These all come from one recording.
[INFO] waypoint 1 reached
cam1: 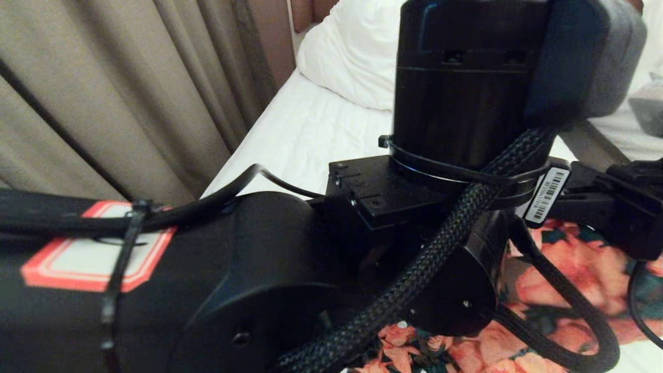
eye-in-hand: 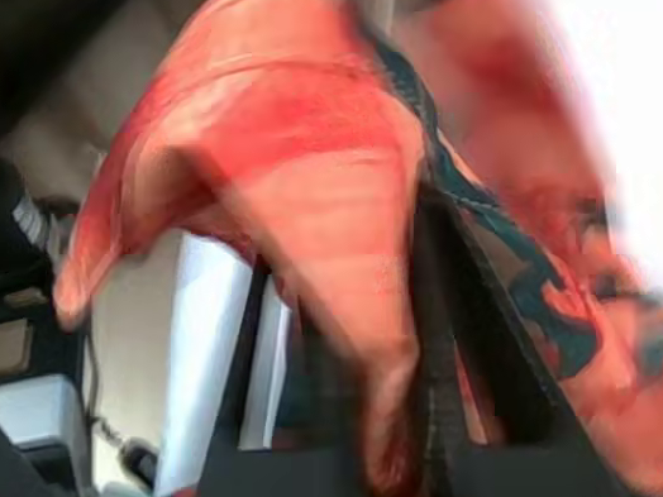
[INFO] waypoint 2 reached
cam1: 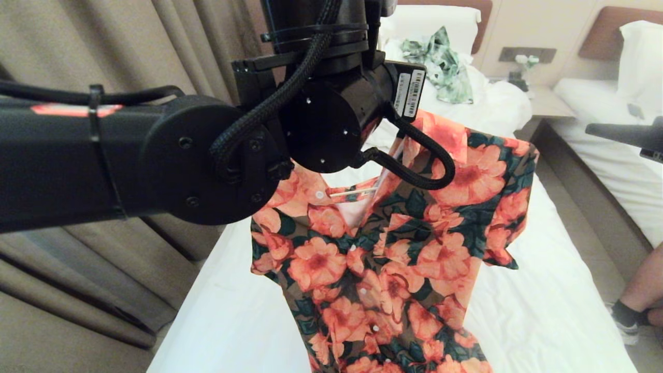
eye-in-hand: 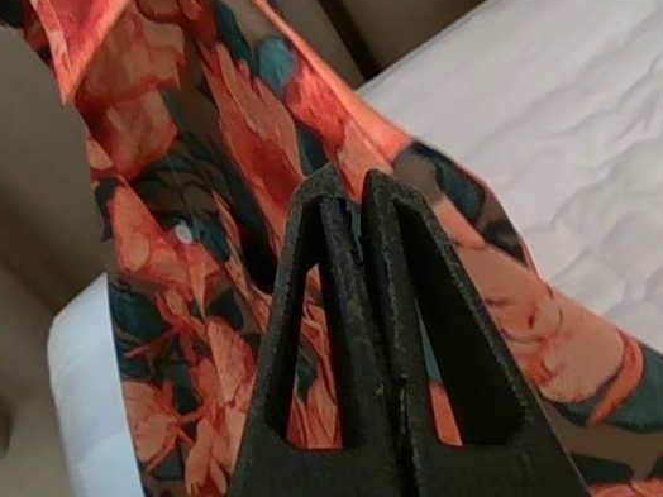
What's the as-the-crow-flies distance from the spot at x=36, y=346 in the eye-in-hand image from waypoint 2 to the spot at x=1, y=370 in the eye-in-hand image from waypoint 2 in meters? 0.10
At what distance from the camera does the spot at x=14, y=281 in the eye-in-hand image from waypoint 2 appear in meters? 1.55
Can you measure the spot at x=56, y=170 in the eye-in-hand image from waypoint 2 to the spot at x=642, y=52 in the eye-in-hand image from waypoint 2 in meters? 1.03
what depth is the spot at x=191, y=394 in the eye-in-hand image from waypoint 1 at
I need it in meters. 0.59
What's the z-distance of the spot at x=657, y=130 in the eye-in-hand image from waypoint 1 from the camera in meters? 0.56
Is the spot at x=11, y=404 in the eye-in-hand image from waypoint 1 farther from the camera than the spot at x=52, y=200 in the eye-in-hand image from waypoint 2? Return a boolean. false
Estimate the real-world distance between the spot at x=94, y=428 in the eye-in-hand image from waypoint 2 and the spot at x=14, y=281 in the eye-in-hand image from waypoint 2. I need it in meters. 0.77
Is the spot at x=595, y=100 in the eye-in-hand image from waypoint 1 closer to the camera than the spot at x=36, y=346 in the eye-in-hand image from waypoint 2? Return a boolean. true
